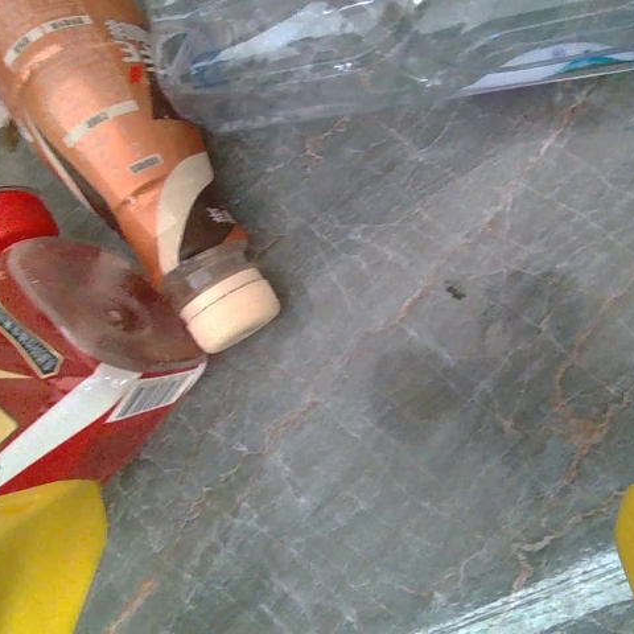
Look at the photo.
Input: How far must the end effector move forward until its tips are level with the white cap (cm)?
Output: About 8.9 cm
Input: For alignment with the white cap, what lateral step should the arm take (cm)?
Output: Left: 4.1 cm
